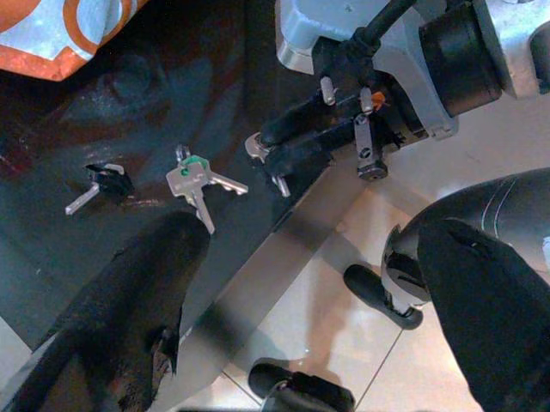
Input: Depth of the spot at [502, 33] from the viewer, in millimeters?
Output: 126 mm
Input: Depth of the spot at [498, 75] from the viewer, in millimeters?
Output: 142 mm
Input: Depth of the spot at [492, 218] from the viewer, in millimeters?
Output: 313 mm
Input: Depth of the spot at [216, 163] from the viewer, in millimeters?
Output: 251 mm
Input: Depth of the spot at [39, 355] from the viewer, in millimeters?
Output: 54 mm
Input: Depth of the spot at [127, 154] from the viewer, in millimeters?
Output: 254 mm
